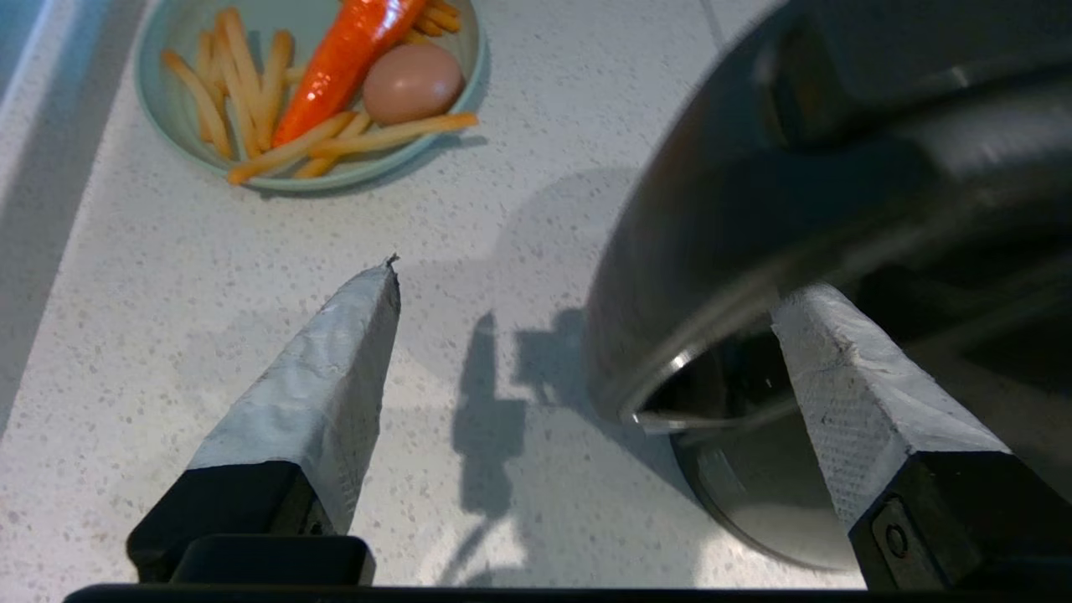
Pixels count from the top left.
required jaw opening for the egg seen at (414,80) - 6 cm
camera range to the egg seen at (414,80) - 30 cm
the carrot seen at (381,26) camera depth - 30 cm
